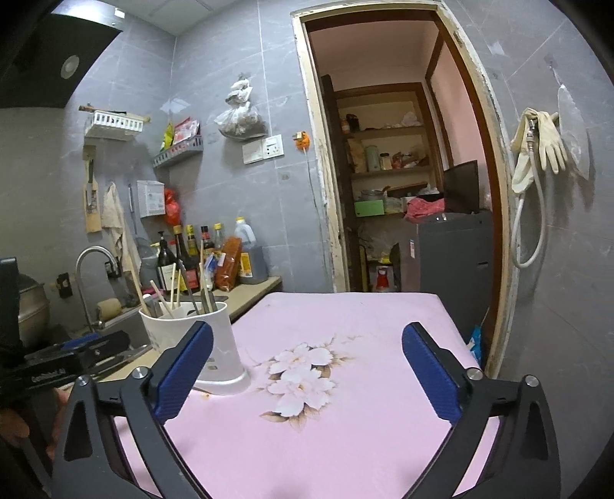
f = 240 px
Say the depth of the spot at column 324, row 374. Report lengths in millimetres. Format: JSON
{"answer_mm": 318}
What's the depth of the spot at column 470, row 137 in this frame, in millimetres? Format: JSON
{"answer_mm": 1031}
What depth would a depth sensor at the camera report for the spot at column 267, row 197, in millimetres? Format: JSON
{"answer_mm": 874}
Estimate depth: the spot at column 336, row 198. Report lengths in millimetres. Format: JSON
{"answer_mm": 831}
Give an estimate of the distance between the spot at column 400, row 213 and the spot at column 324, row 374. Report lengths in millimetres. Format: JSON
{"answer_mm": 1824}
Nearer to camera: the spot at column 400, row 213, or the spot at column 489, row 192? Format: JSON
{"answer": "spot at column 489, row 192"}
